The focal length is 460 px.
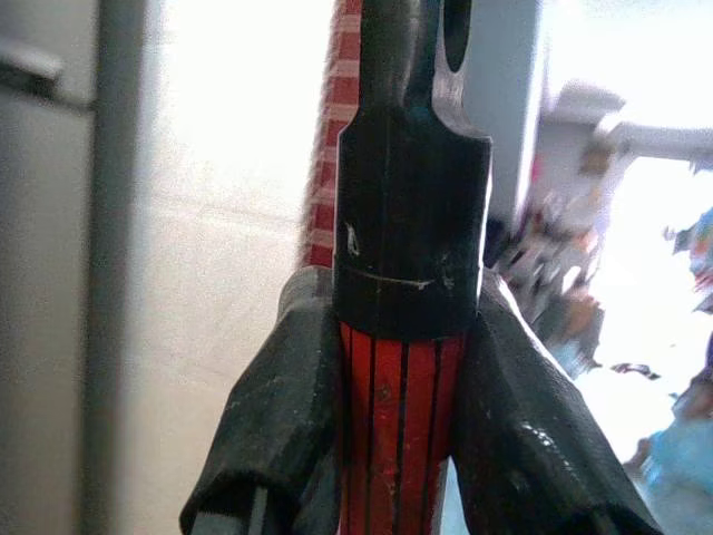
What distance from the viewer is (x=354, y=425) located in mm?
72

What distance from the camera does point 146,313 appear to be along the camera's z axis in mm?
727

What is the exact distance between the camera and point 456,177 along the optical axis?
0.060m

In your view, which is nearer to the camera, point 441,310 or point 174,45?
point 441,310

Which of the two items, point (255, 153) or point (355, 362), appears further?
point (255, 153)

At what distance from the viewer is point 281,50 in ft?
1.882

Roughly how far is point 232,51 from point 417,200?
640 millimetres

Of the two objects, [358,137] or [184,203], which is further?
[184,203]

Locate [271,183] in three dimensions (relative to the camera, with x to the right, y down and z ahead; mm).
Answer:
(-113, -109, 598)

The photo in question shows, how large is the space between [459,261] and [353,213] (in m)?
0.016

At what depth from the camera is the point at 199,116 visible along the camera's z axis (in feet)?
2.093

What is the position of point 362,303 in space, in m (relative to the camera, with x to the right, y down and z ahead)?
(0.001, 0.006, 0.066)

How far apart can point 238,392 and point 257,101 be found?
1.953ft

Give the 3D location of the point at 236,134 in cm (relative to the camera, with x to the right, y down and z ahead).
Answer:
(-16.3, -17.8, 61.4)

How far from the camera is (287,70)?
0.573 meters

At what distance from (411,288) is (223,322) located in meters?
0.640

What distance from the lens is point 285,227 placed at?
1.953 feet

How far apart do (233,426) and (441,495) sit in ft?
0.134

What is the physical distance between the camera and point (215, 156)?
0.633 meters

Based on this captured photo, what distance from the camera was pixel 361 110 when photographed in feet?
0.204

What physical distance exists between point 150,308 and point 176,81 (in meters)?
0.349
